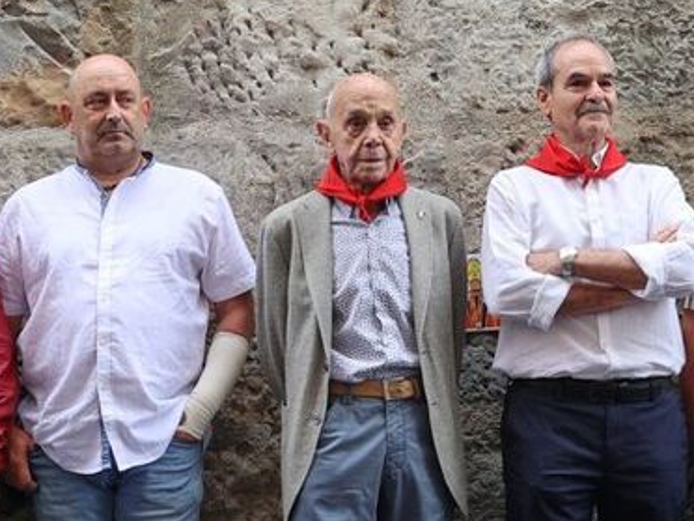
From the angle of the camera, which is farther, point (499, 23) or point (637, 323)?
point (499, 23)

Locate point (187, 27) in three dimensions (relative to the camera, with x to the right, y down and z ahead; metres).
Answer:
(-0.39, -0.57, 3.86)

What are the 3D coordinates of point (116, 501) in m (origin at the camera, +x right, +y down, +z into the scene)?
(-0.48, 0.50, 3.33)

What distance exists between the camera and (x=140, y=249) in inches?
132

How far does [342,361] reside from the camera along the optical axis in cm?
326

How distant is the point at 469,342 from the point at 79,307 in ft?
3.10

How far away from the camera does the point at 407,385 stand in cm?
326

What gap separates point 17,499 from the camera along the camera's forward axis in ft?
12.0

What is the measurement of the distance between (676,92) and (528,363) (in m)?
0.93

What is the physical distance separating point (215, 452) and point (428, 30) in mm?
1132

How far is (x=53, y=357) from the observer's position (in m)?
3.31

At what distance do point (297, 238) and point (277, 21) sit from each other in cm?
73

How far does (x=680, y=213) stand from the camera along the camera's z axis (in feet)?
10.9

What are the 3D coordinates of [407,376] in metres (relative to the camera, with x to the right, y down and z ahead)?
(0.12, 0.24, 3.27)

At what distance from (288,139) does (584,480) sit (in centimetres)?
113

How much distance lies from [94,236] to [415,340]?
72 cm

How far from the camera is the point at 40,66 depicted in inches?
152

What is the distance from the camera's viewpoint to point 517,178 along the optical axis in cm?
339

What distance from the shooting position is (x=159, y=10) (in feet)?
12.7

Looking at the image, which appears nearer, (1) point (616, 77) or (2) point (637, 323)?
(2) point (637, 323)
